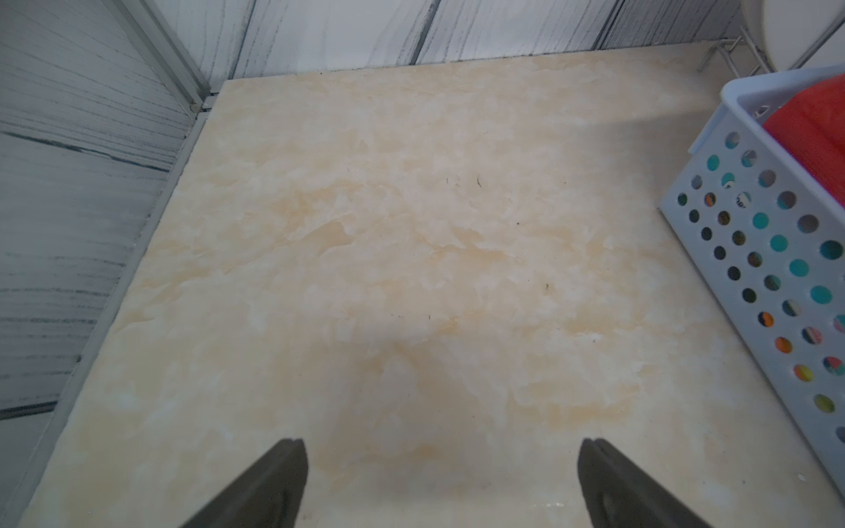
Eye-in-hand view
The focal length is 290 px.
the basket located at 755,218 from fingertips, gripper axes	18.3 centimeters to the right, then 4.1 centimeters up, then 10.1 centimeters forward.
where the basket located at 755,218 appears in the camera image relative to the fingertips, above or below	Above.
